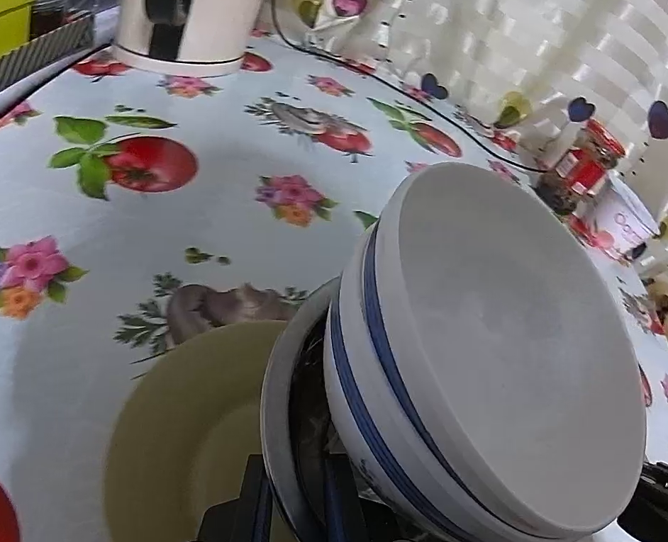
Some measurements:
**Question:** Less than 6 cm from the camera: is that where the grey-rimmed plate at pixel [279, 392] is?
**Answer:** no

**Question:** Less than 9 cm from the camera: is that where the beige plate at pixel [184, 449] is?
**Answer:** no

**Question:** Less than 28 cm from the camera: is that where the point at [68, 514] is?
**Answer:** yes

